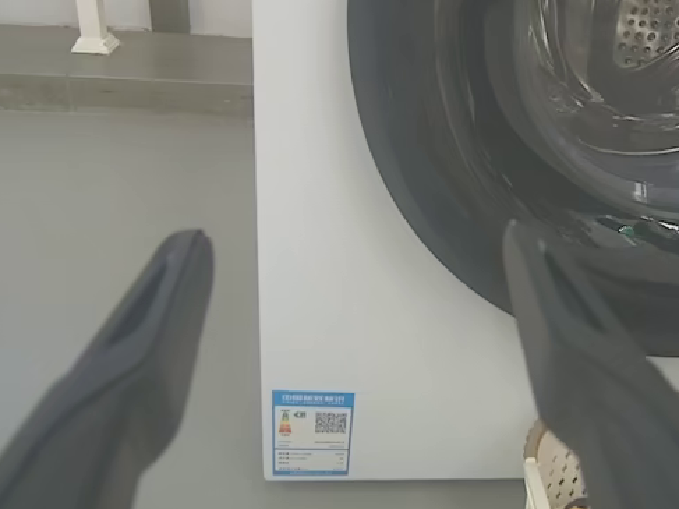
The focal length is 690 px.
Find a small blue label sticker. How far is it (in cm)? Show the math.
Pixel: (313, 434)
Edge pixels: (273, 433), (351, 435)
Size in pixels = √((351 − 273)² + (435 − 433)²) = 78 px
Real size ≈ 6.5 cm
Depth = focal length × real size ÷ size in pixels = 690 × 6.5 ÷ 78 = 57.5 cm
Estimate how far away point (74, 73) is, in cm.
122.2
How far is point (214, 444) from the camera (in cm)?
65.9
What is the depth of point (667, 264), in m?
0.47
